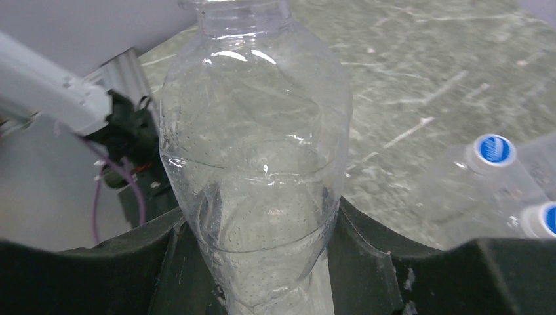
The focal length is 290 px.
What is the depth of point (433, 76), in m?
0.508
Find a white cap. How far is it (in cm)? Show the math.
Location: (491, 152)
Opposite edges: (482, 135), (497, 170)
Size in the image = sqrt((497 - 482)^2 + (170 - 135)^2) = 38 px
Actual size: about 3.2 cm
Depth = focal length * actual size / size in the image = 290 * 3.2 / 38 = 24.4 cm
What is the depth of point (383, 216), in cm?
43.8
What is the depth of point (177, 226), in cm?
9.1
